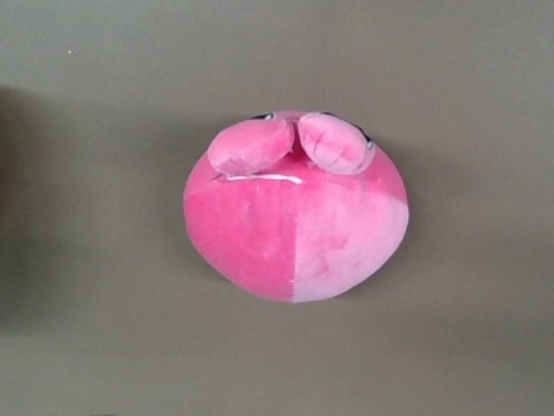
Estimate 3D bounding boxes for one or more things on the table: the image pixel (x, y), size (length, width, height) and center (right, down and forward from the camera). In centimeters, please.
1. pink plush toy: [289, 205], [15.9, 15.7, 16.7], [1.9, -0.3, 48.3] cm

